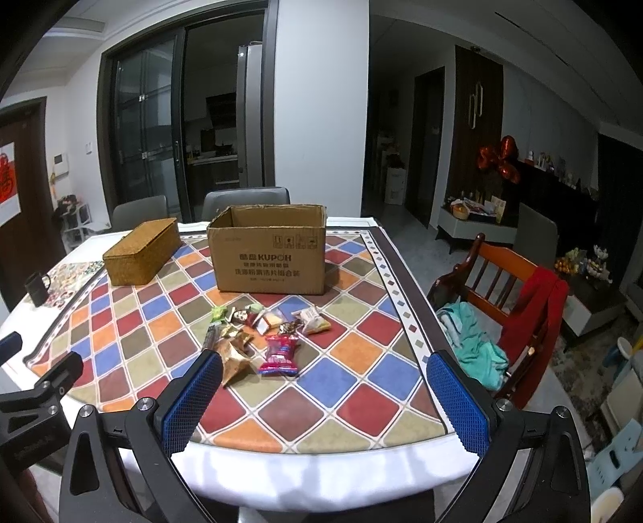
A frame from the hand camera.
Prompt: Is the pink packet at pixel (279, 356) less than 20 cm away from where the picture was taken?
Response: No

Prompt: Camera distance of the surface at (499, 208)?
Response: The surface at (499, 208) sits 214.4 cm from the camera.

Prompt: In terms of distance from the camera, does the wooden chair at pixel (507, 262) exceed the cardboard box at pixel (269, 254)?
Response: Yes

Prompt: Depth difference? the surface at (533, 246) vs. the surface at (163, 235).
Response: The distance from the camera to the surface at (533, 246) exceeds that to the surface at (163, 235) by 43.0 cm.

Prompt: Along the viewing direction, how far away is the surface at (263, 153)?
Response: From the viewpoint of this photo, the surface at (263, 153) is 153.7 cm away.

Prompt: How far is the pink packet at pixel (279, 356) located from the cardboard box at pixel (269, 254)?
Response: The distance separating the pink packet at pixel (279, 356) and the cardboard box at pixel (269, 254) is roughly 20.1 cm.

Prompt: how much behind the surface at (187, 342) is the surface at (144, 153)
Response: From the viewpoint, the surface at (144, 153) is farther than the surface at (187, 342) by approximately 101.3 cm.

